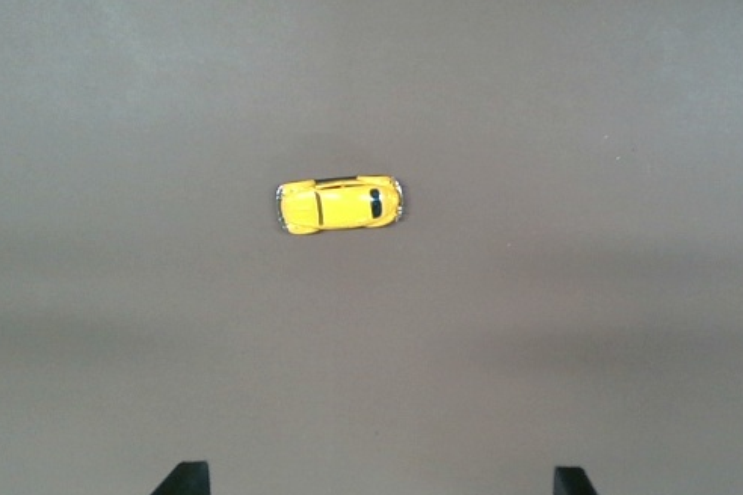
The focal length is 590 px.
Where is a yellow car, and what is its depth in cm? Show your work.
Pixel: (358, 202)
Edges: (278, 209), (402, 199)
Size in pixels = sqrt((402 - 278)^2 + (209 - 199)^2) = 124 px
Actual size: about 10.9 cm
Distance from the camera = focal length * actual size / size in pixels = 590 * 10.9 / 124 = 51.9 cm
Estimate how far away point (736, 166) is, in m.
0.543
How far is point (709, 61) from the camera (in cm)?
52.1
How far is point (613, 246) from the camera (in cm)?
55.7
